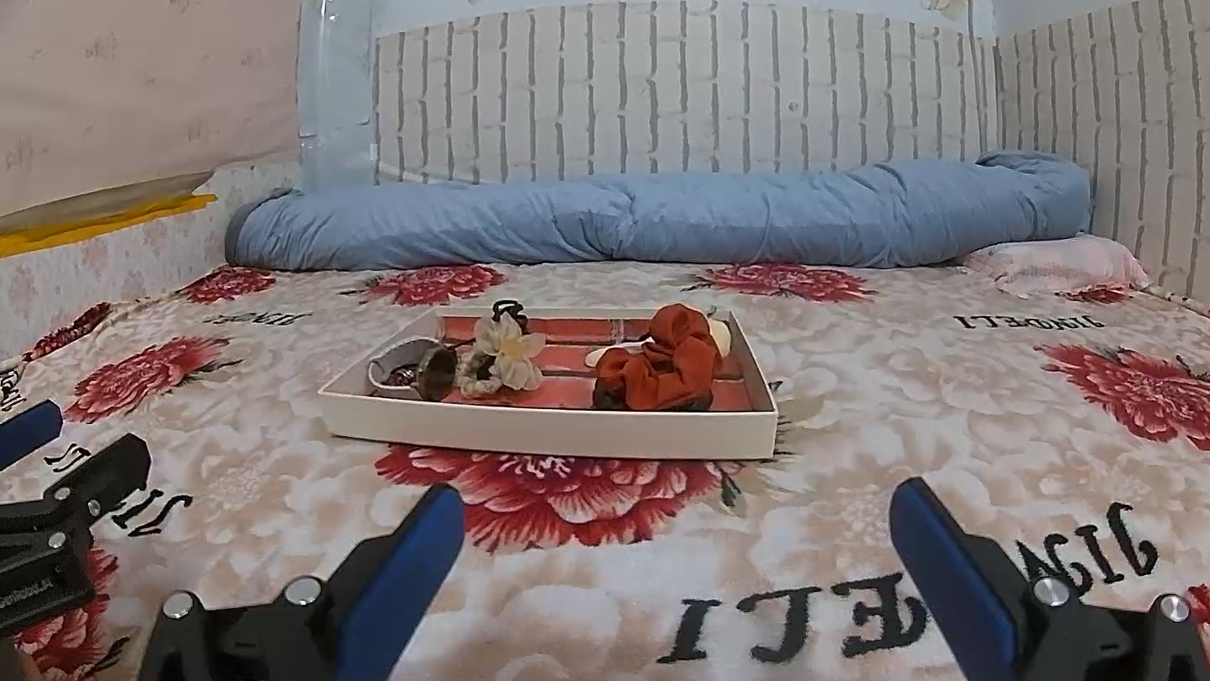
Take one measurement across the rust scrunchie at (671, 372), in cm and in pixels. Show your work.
True size ≈ 8.7 cm
Edge pixels: (601, 357), (720, 357)
Size in the image = 720 − 601 = 119 px
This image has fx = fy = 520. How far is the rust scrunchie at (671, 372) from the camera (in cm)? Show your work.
Depth = focal length × true size ÷ size in the image = 520 × 8.7 ÷ 119 = 38.0 cm
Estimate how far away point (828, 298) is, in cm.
69.9
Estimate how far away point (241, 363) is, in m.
0.439
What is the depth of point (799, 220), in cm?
91.6
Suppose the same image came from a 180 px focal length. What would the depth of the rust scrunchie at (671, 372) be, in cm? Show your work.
Depth = focal length × true size ÷ size in the image = 180 × 8.7 ÷ 119 = 13.2 cm
